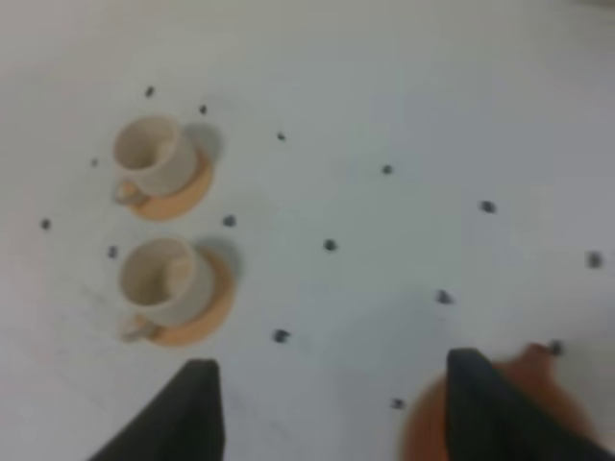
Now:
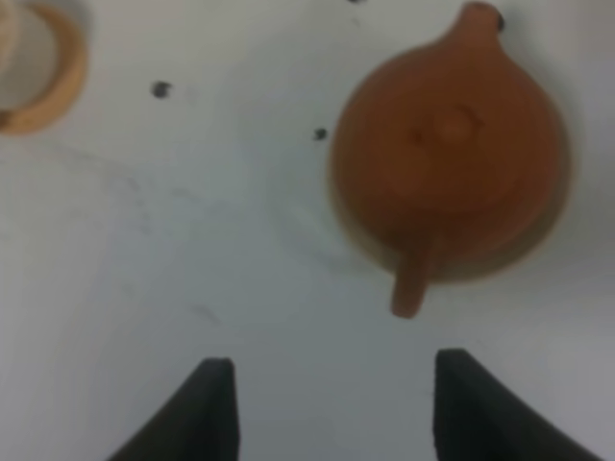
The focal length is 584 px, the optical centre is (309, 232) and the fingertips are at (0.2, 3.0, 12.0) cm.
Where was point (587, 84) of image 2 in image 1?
out of view
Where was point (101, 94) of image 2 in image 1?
[235, 328]
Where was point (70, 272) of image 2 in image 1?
out of view
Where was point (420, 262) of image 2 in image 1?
out of view
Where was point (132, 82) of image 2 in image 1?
[261, 324]
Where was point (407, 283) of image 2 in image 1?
out of view
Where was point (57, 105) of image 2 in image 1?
[201, 329]
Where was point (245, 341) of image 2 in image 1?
out of view
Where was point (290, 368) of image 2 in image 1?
out of view
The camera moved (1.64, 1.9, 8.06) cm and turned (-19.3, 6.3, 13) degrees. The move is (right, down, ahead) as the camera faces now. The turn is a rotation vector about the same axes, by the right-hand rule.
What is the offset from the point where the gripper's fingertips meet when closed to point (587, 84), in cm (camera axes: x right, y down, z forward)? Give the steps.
In image 1: out of view, so can't triangulate
Depth ≈ 26.9 cm
Right of the camera ≈ 12.6 cm
Down from the camera ≈ -6.7 cm
Offset = (right, down, depth) - fingertips = (12.6, -6.7, 26.9) - (0.2, 3.0, 12.0) = (12.4, -9.7, 14.9) cm
Between the fingers? no
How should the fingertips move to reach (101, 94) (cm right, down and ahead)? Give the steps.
In image 1: (235, 328)
Lens distortion: small
Corrected for the turn = (235, 328) rotated by (19.3, -6.3, -13) degrees = (170, 153)
Parallax in x = 170 - 101 = 69 px
Pixels from centre = 170 - 309 = -139 px
Depth = (focal length * move right - pixels from centre * move ahead) / parallax = (584 * 1.64 - (-139) * 8.06) / 69 = (957.76 - (-1120.34)) / 69 = 2078.1 / 69 = 30.1 cm
Right of the camera ≈ -10.6 cm
Down from the camera ≈ -7.0 cm
Offset = (right, down, depth) - fingertips = (-10.6, -7.0, 30.1) - (0.2, 3.0, 12.0) = (-10.8, -10.0, 18.1) cm
Between the fingers? no
